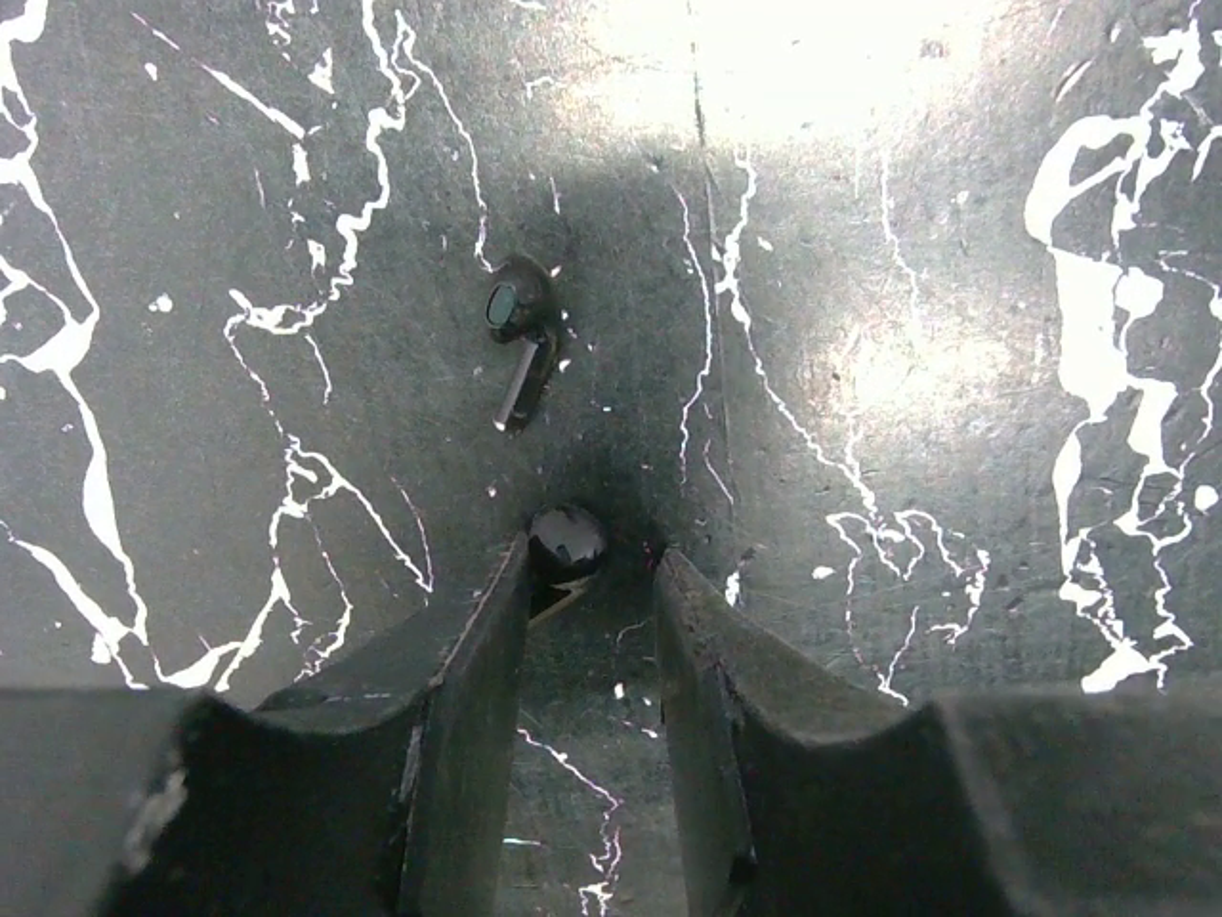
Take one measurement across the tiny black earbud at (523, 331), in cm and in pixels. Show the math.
Physical size: about 3.0 cm
Edge pixels: (517, 256), (531, 416)
Size in the image = sqrt((531 - 517)^2 + (416 - 256)^2) = 161 px
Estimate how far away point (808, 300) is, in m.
0.132
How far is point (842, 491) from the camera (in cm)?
14.4
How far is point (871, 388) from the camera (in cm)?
13.7
